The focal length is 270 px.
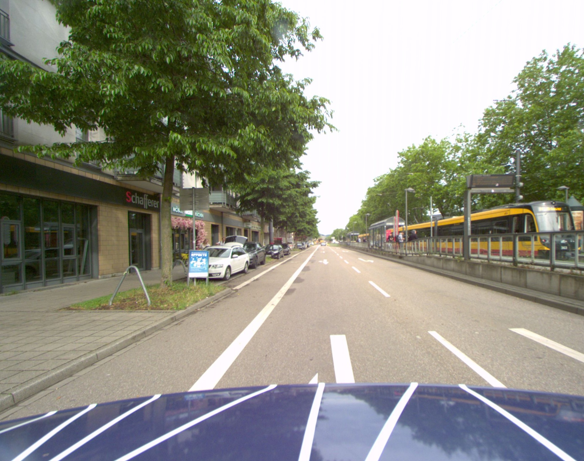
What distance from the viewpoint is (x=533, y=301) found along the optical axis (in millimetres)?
5700

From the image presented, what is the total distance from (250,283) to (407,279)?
21.7 ft

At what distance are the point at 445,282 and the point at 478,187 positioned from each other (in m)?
3.70

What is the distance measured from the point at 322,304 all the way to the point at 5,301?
8.81 metres

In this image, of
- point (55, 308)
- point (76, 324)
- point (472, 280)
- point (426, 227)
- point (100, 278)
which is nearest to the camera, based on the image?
point (76, 324)

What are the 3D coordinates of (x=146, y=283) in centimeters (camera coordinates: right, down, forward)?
(-573, 215, 1163)

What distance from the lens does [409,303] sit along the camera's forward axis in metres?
6.75

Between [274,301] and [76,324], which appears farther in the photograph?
[274,301]

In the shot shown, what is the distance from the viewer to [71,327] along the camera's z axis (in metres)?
5.81

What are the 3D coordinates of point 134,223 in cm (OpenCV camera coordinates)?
(-855, -33, 1632)

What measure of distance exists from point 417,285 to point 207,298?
22.6 ft

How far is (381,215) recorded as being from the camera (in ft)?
217

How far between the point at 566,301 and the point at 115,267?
15380mm

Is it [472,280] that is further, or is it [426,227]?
[426,227]

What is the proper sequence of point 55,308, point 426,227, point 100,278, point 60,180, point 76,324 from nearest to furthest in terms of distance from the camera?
point 76,324 < point 55,308 < point 60,180 < point 100,278 < point 426,227

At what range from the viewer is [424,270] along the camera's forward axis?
12160 millimetres

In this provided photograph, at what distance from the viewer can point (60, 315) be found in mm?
6852

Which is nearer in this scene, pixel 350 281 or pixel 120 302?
pixel 120 302

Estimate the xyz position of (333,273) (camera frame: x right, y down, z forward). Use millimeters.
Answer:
(2218, 2239, 13916)

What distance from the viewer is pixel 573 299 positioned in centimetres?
500

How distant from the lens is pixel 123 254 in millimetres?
13175

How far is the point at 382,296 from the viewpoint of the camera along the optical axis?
7.74 metres

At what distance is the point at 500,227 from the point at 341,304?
1499cm
